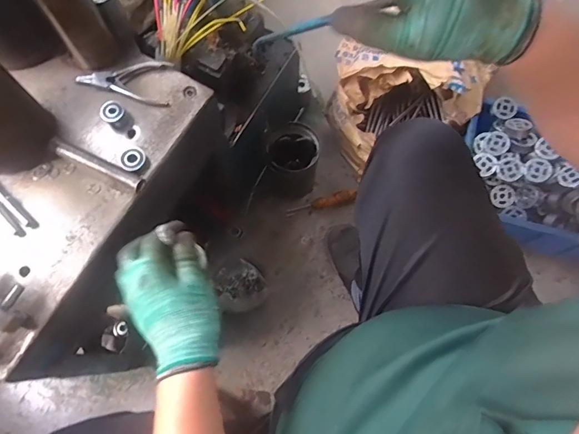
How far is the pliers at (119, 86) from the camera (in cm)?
59.5
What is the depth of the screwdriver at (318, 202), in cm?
100.0
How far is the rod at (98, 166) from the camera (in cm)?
54.3
